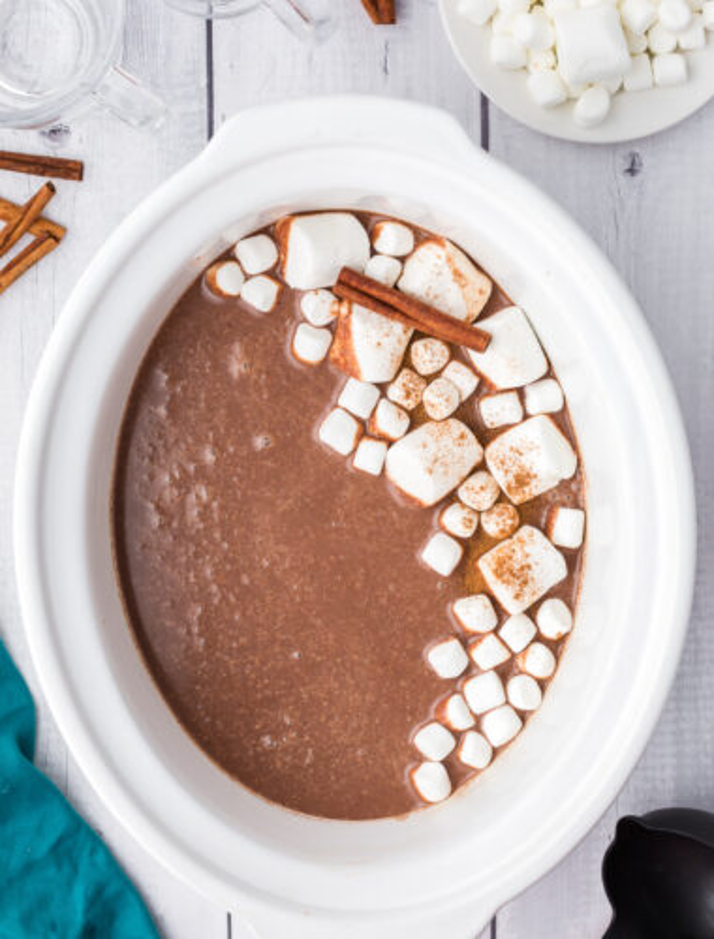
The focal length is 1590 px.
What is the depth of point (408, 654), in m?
0.675
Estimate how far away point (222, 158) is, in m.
0.612
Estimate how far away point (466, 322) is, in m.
0.662
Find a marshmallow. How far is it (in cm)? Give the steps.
Pixel: (433, 461)
Opposite edges: (395, 485), (472, 434)
Size in pixels = √((472 − 395)² + (485 − 434)²) = 92 px
Physical size ≈ 3.8 cm
Distance from the camera = focal length × physical size ÷ size in pixels = 1590 × 3.8 ÷ 92 = 65.7 cm
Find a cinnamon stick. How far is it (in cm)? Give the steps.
Pixel: (408, 310)
Opposite edges: (337, 280), (487, 346)
Size in pixels = √((487 − 337)² + (346 − 280)²) = 164 px
Physical size ≈ 6.8 cm
Distance from the camera = focal length × physical size ÷ size in pixels = 1590 × 6.8 ÷ 164 = 65.9 cm
